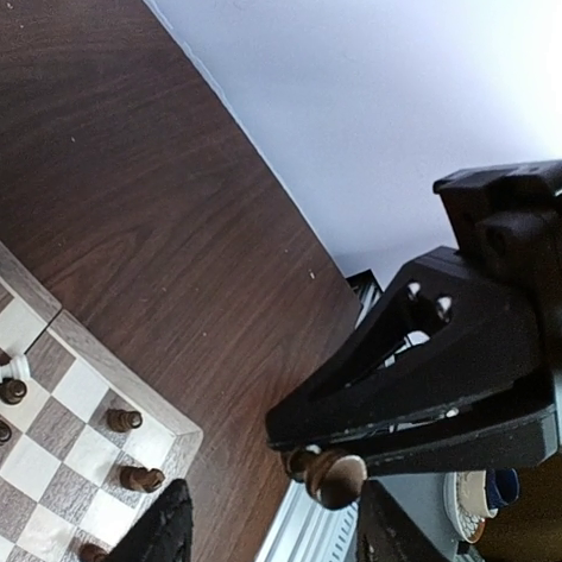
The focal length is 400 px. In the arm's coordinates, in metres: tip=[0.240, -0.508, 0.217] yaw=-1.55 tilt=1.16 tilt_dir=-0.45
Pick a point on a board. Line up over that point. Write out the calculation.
Board: at (21, 500)
Where the gripper would land: (62, 483)
Offset right in the image: about -0.024 m
Offset up in the image: about -0.015 m
Image right, in the arm's axes = (cos(yaw), sin(yaw)) = (cos(-1.55), sin(-1.55)) = (0.021, -1.000)
Image up, in the arm's axes = (-sin(yaw), cos(yaw)) = (1.000, 0.021)
Move = offset right * image right + offset up * image up = -0.024 * (0.021, -1.000) + (-0.015) * (1.000, 0.021) = (-0.016, 0.024) m
Goal = tip + move = (0.240, -0.508) + (-0.016, 0.024) = (0.224, -0.484) m
Length of the move = sqrt((-0.016)^2 + 0.024^2) = 0.029 m
Lined up before moving (within 0.02 m)? 0.029 >= 0.02, so no
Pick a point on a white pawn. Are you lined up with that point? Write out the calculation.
White pawn: at (17, 370)
Where the gripper would land: (62, 483)
Offset right in the image: about -0.043 m
Offset up in the image: about 0.058 m
Image right, in the arm's axes = (cos(yaw), sin(yaw)) = (cos(-1.55), sin(-1.55)) = (0.021, -1.000)
Image up, in the arm's axes = (-sin(yaw), cos(yaw)) = (1.000, 0.021)
Move = offset right * image right + offset up * image up = -0.043 * (0.021, -1.000) + 0.058 * (1.000, 0.021) = (0.057, 0.044) m
Goal = tip + move = (0.240, -0.508) + (0.057, 0.044) = (0.297, -0.464) m
Length of the move = sqrt(0.057^2 + 0.044^2) = 0.072 m
Lined up (within 0.02 m)? 0.072 >= 0.02, so no
